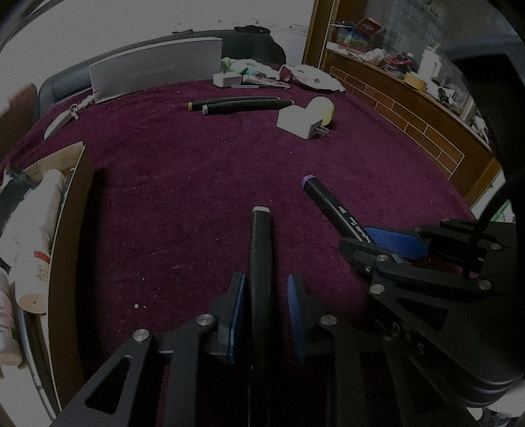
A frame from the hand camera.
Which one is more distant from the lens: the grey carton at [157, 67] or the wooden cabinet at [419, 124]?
wooden cabinet

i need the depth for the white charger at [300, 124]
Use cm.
24.1

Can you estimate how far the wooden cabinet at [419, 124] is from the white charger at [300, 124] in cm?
78.2

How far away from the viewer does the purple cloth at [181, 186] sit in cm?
17.1

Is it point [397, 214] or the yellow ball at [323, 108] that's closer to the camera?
point [397, 214]

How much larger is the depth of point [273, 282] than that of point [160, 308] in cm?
2.2

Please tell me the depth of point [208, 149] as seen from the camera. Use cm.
21.0

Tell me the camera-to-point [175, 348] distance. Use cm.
5.8

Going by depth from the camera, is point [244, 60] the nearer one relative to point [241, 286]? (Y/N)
N

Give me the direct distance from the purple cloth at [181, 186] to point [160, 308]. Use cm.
10.3

